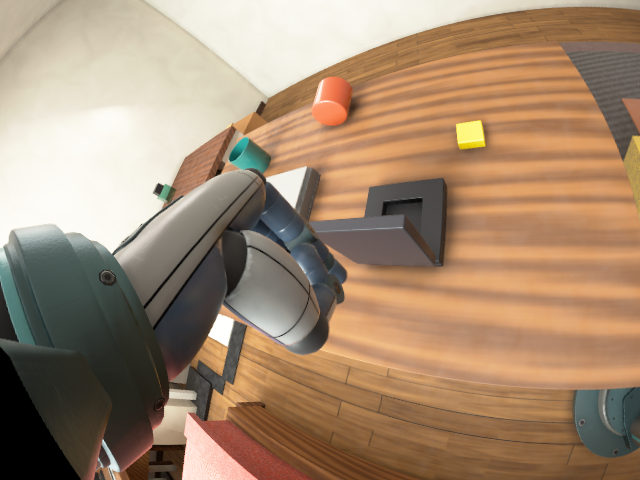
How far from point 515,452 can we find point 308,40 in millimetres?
3467

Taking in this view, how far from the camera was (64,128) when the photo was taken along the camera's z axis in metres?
1.39

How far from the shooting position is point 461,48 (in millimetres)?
1486

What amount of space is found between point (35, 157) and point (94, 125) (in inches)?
24.68

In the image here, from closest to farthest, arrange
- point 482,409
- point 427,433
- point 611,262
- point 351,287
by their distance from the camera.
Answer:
1. point 611,262
2. point 351,287
3. point 482,409
4. point 427,433

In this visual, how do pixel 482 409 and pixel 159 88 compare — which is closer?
pixel 482 409

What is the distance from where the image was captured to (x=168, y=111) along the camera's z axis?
218.6cm

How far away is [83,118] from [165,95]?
2.944ft

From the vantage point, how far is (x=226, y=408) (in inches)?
61.89

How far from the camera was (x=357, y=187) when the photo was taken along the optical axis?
0.53 meters

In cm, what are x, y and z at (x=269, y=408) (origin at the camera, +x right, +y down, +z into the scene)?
(-30.4, 101.5, 136.5)

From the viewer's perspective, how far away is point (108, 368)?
0.03m

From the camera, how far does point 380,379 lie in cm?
107.6

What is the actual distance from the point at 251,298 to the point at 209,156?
2.02 metres

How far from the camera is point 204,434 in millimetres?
874

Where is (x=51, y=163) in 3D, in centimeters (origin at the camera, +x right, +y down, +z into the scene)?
(-222.5, -63.4, 133.5)

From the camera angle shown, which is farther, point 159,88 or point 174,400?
point 159,88

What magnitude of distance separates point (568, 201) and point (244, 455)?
1.31m

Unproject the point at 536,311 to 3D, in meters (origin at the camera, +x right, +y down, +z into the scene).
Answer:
(0.280, 0.092, 0.256)

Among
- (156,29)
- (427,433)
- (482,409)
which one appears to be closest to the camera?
(482,409)

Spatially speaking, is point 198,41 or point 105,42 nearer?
point 105,42

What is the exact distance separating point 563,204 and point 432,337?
0.28 metres

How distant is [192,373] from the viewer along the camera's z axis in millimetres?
1904
